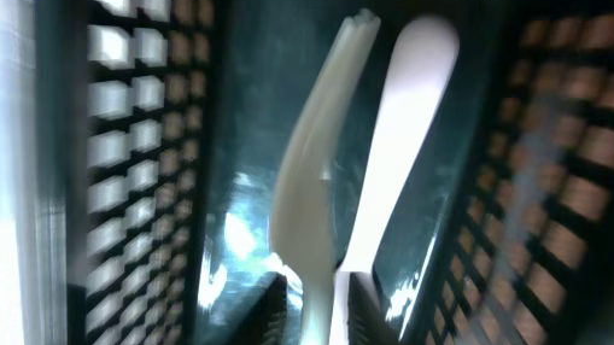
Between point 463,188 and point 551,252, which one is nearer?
point 551,252

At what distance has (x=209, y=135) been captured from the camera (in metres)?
0.158

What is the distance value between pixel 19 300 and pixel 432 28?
0.786 feet

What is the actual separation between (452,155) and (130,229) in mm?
120

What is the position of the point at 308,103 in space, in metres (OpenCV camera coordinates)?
(0.001, -0.027, 0.153)

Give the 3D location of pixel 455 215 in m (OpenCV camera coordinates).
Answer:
(0.060, 0.017, 0.158)

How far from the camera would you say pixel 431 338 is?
0.164 m

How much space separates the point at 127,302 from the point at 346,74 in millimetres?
109

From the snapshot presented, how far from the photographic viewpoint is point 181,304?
0.176m

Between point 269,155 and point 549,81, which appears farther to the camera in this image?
point 269,155

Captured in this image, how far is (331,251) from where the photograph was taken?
0.549 ft

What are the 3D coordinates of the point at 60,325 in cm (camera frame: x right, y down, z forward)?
(-6.0, 3.7, 9.7)

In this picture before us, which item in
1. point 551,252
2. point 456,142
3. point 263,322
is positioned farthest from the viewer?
point 456,142

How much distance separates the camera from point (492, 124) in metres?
0.139

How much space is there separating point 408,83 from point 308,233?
0.238 feet

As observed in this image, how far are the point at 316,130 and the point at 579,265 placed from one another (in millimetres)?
96

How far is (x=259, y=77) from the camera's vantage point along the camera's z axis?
0.152 meters

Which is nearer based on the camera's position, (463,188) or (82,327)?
(82,327)

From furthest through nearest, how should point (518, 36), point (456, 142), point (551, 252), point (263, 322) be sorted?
point (456, 142) → point (518, 36) → point (551, 252) → point (263, 322)

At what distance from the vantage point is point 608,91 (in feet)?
0.293

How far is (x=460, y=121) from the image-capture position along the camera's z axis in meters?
0.151

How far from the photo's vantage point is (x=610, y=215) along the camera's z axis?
85mm

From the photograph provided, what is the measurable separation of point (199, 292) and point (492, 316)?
12.4cm
